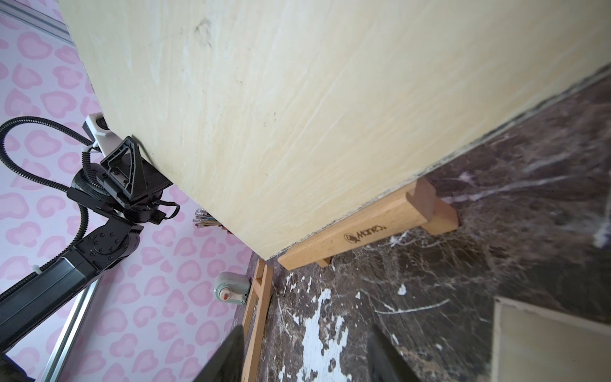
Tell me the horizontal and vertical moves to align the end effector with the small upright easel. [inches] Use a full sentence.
In its own frame, the gripper should go toward the small upright easel by 1.6 inches to the right and 0.2 inches up.

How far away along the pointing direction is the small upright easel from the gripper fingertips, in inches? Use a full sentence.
Moving straight along its axis, the tool tip reaches the level of the small upright easel after 2.2 inches.

